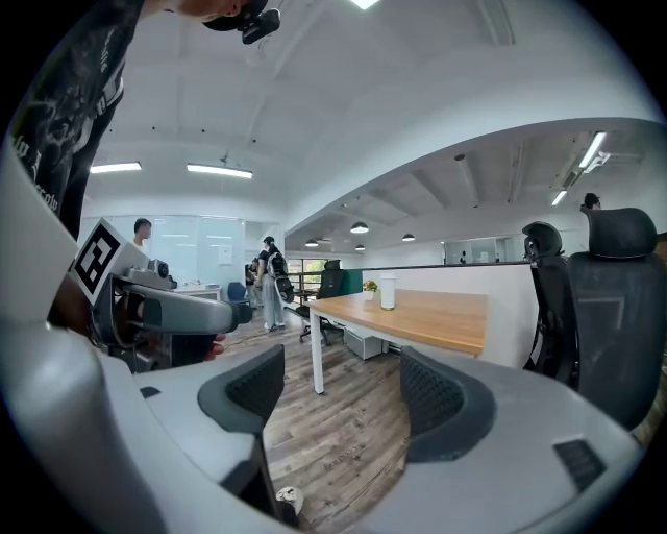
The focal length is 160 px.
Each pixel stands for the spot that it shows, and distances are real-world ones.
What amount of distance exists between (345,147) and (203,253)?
12.344ft

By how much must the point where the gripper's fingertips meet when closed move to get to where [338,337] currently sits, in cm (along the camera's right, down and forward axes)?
(2.3, 96.6, 212.9)

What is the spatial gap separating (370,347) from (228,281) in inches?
138.73

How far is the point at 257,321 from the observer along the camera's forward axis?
9.815 feet

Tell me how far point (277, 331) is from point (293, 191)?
3.515 meters

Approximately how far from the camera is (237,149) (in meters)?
2.607

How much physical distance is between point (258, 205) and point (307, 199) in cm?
153.6

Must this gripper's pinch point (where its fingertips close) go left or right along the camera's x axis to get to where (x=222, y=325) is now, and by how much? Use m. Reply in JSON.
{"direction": "left", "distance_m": 0.075}

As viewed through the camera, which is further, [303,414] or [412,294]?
[412,294]

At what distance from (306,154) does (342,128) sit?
115.9 cm

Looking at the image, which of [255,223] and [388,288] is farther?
[255,223]

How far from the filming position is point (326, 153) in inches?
108.69

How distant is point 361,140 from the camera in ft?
6.741

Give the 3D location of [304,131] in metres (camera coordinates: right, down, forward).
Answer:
(-0.653, -2.777, 2.566)

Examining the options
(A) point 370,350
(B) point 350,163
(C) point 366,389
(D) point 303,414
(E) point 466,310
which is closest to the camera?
(E) point 466,310

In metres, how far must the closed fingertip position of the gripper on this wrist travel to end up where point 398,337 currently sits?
0.549

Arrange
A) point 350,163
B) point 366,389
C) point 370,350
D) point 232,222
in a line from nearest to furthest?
point 366,389 → point 370,350 → point 350,163 → point 232,222

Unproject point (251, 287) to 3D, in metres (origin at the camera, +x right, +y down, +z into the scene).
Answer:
(-2.372, 0.511, 4.051)

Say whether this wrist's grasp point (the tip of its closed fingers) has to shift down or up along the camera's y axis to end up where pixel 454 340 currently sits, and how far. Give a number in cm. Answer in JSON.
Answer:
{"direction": "down", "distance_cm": 16.8}

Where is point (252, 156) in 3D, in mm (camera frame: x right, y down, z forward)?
(-1934, -2570, 2912)

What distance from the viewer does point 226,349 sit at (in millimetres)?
1720

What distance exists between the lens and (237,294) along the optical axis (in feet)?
10.790

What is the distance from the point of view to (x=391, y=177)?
71.95 inches

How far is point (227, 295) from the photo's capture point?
3260mm

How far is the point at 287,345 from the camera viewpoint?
200.8cm

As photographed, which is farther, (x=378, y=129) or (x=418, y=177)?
(x=418, y=177)

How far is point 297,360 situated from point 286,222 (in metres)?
3.672
